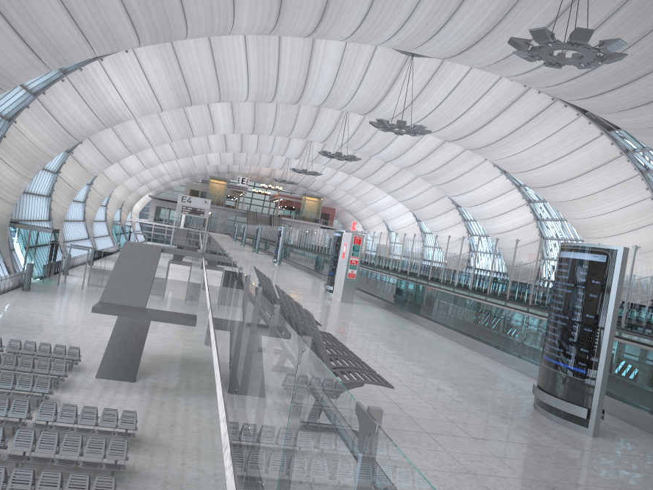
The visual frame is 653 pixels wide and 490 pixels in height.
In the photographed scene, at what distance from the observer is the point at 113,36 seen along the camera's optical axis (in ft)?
90.8

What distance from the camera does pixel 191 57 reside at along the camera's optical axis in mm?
41248

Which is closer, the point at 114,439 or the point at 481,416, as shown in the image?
the point at 481,416

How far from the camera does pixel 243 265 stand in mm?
26072

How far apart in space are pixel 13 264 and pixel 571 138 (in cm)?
4098

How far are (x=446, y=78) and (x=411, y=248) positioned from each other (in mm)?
25974

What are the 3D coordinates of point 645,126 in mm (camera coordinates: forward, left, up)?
(34926, -17178, 6359)

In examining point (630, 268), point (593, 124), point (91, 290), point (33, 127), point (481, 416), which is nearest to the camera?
point (481, 416)

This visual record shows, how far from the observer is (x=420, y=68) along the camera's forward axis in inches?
1691

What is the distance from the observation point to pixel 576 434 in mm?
6345

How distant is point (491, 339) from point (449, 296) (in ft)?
7.15

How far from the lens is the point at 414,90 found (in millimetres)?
45133

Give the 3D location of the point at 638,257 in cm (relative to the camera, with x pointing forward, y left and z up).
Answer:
(1007, -485, -20)

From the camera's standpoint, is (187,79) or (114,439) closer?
(114,439)

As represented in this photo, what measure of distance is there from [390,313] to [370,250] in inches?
367

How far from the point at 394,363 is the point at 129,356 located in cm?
2002

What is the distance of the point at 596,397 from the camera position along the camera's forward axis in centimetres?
636

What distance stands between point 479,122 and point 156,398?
108 ft

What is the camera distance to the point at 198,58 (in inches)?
1631

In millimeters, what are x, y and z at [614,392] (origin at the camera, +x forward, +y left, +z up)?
(7819, -3464, -1773)

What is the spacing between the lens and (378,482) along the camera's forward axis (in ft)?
4.45

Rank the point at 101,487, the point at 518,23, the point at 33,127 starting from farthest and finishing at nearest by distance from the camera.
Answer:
the point at 33,127
the point at 518,23
the point at 101,487
